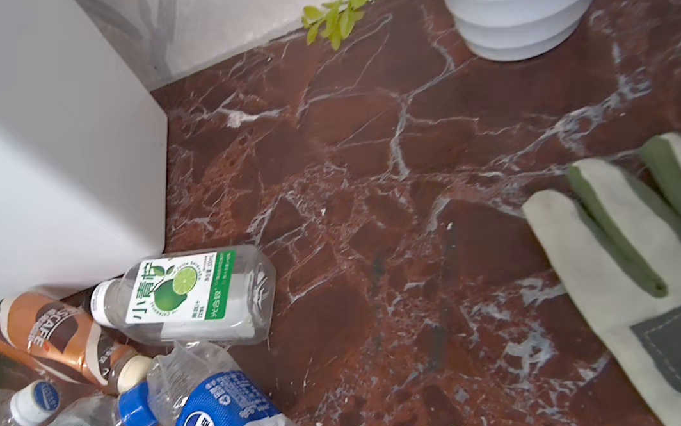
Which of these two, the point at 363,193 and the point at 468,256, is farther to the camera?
the point at 363,193

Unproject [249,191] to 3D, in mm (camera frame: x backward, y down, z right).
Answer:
(-407, -19, -89)

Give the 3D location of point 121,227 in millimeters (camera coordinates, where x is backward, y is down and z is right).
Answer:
(-352, 12, -190)

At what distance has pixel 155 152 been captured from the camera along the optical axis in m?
0.45

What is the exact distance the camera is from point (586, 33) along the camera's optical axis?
0.37 m

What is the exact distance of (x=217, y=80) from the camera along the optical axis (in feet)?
1.68

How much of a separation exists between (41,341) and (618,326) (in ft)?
1.33

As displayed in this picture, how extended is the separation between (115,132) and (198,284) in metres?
0.17

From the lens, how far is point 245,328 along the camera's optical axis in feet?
0.98

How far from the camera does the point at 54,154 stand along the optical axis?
0.29m

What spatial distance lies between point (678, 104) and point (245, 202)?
12.88 inches

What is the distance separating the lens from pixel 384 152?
37.9 cm

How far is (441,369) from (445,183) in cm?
13.2

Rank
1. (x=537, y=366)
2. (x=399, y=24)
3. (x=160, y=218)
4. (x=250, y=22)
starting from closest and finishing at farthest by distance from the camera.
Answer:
(x=537, y=366)
(x=160, y=218)
(x=399, y=24)
(x=250, y=22)

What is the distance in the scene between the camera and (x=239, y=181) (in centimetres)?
41.7

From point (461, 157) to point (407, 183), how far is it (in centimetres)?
4.5

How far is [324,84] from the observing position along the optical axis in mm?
446

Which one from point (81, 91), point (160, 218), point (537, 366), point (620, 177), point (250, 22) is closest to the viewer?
point (537, 366)

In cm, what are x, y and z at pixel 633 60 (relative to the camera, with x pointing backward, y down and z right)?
(-34.8, -10.1, 20.8)

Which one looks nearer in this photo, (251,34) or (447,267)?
(447,267)

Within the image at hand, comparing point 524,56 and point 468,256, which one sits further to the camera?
point 524,56

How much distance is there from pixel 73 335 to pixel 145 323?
0.07 metres

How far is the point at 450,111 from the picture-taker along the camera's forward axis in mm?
378
